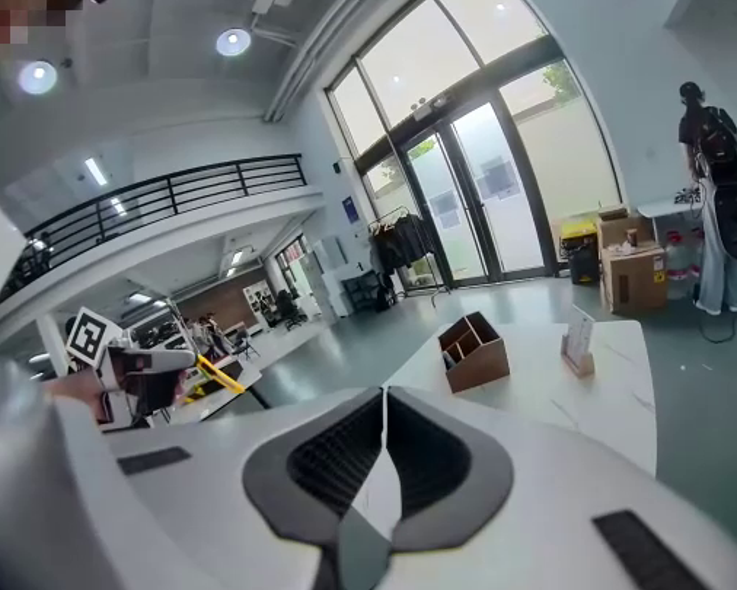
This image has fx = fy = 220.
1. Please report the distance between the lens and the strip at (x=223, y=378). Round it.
0.3m
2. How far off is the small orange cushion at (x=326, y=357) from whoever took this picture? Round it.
no small orange cushion in this image
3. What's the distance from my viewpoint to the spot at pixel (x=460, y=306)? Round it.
2.8m
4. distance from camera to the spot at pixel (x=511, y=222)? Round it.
2.4m
